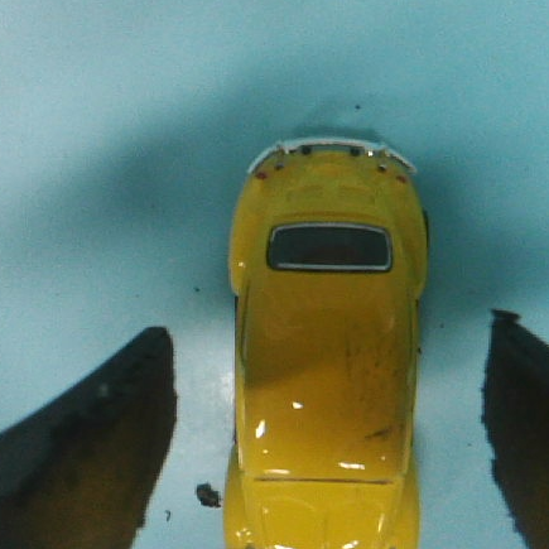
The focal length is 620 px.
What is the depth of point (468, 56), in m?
0.153
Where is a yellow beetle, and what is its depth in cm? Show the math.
Location: (328, 250)
Edges: (236, 342), (417, 346)
Apparent size = √((417 − 236)² + (346 − 342)²) = 181 px
Real size ≈ 3.6 cm
Depth = focal length × real size / apparent size = 620 × 3.6 / 181 = 12.3 cm
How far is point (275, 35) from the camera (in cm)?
15.3
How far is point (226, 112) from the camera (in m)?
0.155
